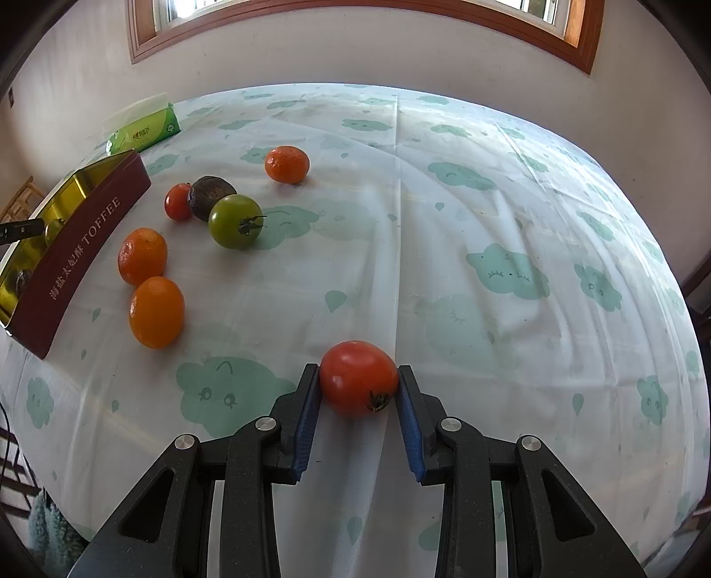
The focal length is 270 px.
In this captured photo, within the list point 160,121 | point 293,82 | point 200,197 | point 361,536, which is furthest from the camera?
point 293,82

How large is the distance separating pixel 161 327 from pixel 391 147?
0.878ft

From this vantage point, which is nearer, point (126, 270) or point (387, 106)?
point (126, 270)

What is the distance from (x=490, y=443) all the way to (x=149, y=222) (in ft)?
0.95

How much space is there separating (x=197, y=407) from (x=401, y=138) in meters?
0.33

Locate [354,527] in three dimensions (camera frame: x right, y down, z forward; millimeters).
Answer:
(-1, 98, 89)

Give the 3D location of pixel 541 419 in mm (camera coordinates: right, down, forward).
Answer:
(101, 65, 115)

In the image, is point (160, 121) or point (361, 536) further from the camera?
point (160, 121)

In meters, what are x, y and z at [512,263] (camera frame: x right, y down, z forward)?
(0.111, -0.027, 0.172)

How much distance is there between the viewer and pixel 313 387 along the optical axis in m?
0.10

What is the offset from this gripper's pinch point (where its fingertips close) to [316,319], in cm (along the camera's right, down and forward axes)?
(-2.3, -2.7, 1.6)

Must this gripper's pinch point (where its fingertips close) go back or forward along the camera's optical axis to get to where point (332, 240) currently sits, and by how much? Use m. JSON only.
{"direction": "forward", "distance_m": 0.049}

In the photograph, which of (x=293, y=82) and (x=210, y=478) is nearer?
(x=210, y=478)

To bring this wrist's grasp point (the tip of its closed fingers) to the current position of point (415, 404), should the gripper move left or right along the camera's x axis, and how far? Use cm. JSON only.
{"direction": "right", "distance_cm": 2.0}

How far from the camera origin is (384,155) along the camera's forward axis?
0.25 m

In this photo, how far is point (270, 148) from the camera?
25.7cm

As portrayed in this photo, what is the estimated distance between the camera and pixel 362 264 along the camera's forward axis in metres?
0.17

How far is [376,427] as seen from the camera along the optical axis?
0.12 meters

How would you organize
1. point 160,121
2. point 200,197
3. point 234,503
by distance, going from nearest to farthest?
point 234,503
point 200,197
point 160,121

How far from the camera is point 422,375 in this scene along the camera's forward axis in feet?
0.43

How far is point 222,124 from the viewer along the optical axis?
31.8 centimetres

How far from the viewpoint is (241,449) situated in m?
0.07

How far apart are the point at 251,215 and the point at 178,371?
0.10 metres

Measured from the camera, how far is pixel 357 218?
191 mm

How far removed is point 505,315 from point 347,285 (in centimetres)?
9.9

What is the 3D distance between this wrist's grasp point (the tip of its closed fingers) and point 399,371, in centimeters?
2.3

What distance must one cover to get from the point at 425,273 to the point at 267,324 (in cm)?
9.8
